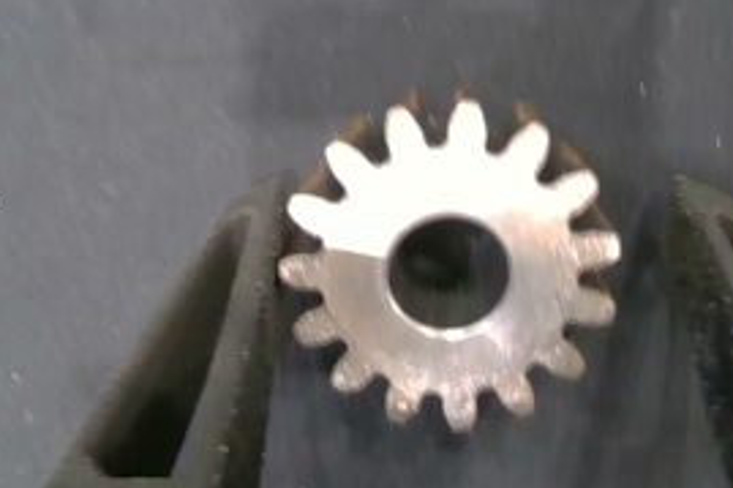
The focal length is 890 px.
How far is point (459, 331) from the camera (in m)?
0.116
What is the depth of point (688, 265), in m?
0.113
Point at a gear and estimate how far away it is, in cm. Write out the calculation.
Position in the image: (456, 192)
Edge pixels: (432, 393), (473, 101)
Apparent size = sqrt((473 - 432)**2 + (393 - 101)**2) = 295 px
True size ~ 3.8 cm
Depth = focal length * true size / apparent size = 890 * 3.8 / 295 = 11.5 cm
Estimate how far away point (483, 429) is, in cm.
14.1
